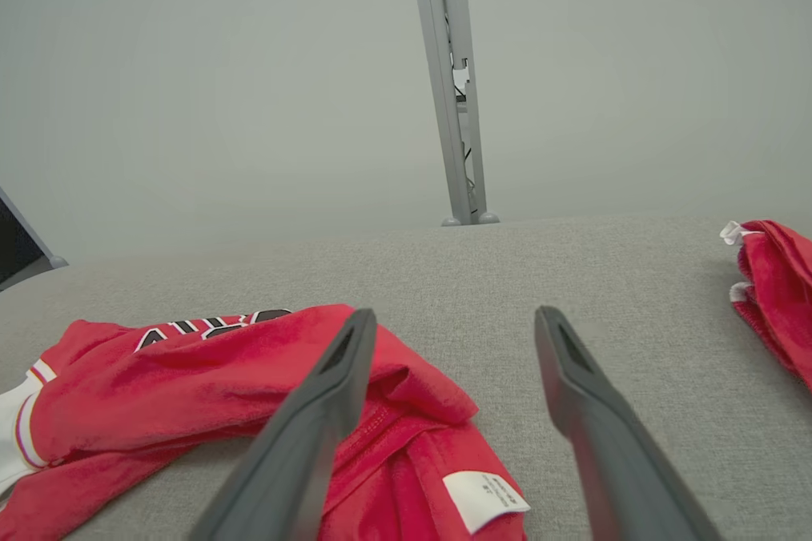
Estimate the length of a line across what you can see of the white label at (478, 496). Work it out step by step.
True size ≈ 2.6 cm
Edges: (455, 506), (508, 484)
Size in pixels = √((508 - 455)² + (506 - 484)²) = 57 px
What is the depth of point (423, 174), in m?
0.71
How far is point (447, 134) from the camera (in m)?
0.67
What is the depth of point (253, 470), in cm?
6.1
